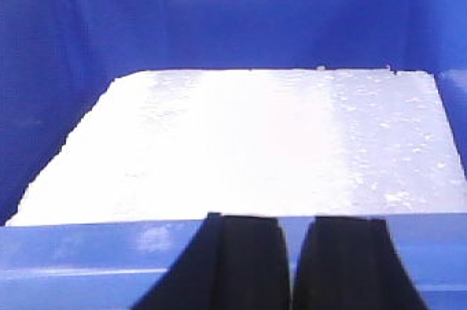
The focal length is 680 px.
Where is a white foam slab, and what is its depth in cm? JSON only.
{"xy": [177, 144], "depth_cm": 42.6}
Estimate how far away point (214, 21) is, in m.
0.622
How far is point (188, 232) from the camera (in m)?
0.186
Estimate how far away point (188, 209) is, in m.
0.364
